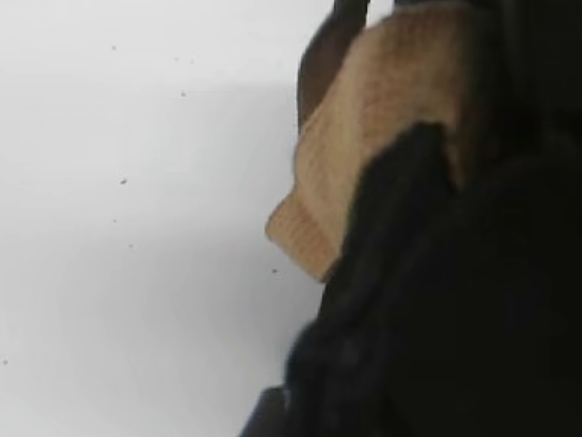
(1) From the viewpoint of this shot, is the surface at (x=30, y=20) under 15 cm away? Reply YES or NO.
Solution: NO
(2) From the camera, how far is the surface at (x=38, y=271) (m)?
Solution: 0.290
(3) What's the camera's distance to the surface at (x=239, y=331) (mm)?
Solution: 259
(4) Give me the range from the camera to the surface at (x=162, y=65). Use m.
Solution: 0.337
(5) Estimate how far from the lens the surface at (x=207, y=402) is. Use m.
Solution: 0.247
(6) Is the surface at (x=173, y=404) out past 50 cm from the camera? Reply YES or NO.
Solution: NO
